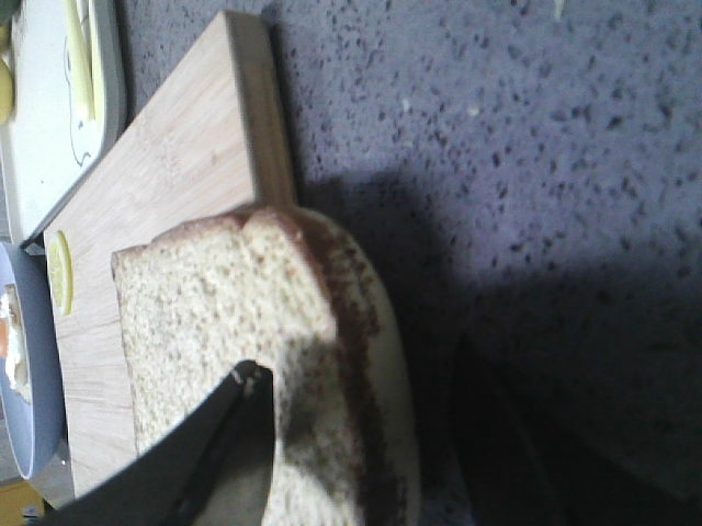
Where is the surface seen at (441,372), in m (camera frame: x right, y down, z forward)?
(0.023, 0.030, 0.132)

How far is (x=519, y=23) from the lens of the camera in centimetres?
11.3

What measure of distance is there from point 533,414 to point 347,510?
0.160 feet

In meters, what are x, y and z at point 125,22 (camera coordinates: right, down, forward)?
(-0.120, -0.123, 0.295)

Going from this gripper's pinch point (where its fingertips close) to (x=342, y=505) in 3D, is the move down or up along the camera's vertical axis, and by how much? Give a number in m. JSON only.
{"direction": "down", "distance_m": 0.022}

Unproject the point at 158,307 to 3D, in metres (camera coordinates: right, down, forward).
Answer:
(-0.064, 0.019, 0.184)

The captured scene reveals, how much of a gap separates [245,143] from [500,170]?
0.083 m

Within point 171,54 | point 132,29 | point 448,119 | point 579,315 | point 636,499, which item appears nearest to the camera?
point 636,499

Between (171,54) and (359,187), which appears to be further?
(171,54)

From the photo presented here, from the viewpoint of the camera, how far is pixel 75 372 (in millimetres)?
368

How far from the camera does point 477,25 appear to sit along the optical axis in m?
0.120

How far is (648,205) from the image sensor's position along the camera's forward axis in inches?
3.73

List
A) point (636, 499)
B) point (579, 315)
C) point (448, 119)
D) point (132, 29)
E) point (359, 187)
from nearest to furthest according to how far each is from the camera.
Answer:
1. point (636, 499)
2. point (579, 315)
3. point (448, 119)
4. point (359, 187)
5. point (132, 29)

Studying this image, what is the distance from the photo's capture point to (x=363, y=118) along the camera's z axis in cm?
15.0

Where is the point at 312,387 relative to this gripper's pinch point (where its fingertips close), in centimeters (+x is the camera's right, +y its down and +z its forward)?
(-1.1, -0.2, 0.3)

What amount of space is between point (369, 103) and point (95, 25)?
21.4cm

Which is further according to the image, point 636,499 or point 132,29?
point 132,29

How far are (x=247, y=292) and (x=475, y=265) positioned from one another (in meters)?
0.057

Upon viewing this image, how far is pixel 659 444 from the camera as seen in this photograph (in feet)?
0.311

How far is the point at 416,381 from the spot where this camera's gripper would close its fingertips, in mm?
26

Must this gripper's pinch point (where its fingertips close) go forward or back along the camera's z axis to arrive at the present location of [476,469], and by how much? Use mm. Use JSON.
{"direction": "back", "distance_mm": 25}

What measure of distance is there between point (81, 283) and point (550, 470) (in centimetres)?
32.8

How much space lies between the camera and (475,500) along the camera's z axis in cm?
9.5

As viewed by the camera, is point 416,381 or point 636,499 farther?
point 416,381

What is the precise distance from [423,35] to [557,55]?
3.7cm

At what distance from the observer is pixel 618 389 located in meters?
0.100

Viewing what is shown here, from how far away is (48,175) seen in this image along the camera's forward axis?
45.1cm
